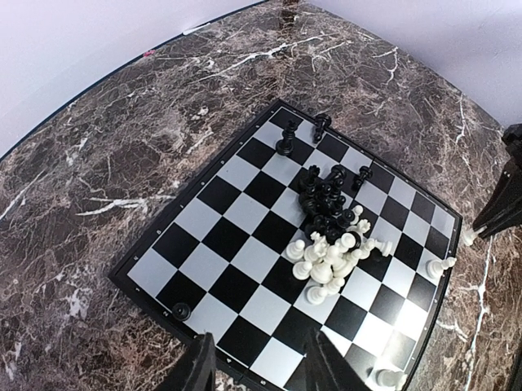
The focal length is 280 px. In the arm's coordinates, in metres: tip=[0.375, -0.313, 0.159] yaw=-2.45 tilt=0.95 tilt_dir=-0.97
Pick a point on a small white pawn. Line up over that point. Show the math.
Small white pawn: at (435, 268)
Where the gripper would land: (241, 344)
Error right in the image ≈ 0.195 m
Error up in the image ≈ 0.054 m
Image right, in the arm's axes = (cos(yaw), sin(yaw)) = (cos(-2.45), sin(-2.45)) = (-0.770, -0.638)
Image up, in the arm's axes = (-sin(yaw), cos(yaw)) = (0.638, -0.770)
Move = error right × image right + error up × image up = 0.195 × (-0.770, -0.638) + 0.054 × (0.638, -0.770) = (-0.116, -0.166) m
Target = tip + move = (0.375, -0.313) + (-0.116, -0.166) = (0.259, -0.479) m
Length of the move = √((-0.116)² + (-0.166)²) = 0.203 m
Lined up before the move (within 0.02 m)? 0.203 ≥ 0.02, so no
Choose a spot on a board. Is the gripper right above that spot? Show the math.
Board: at (210, 254)
Where the gripper would land: (241, 344)
Error right in the image ≈ -0.027 m
Error up in the image ≈ 0.077 m
Image right, in the arm's axes = (cos(yaw), sin(yaw)) = (cos(-2.45), sin(-2.45)) = (-0.770, -0.638)
Image up, in the arm's axes = (-sin(yaw), cos(yaw)) = (0.638, -0.770)
Move = error right × image right + error up × image up = -0.027 × (-0.770, -0.638) + 0.077 × (0.638, -0.770) = (0.070, -0.042) m
Target = tip + move = (0.375, -0.313) + (0.070, -0.042) = (0.445, -0.355) m
Length of the move = √(0.070² + (-0.042)²) = 0.082 m
Lined up (within 0.02 m)? 0.082 ≥ 0.02, so no
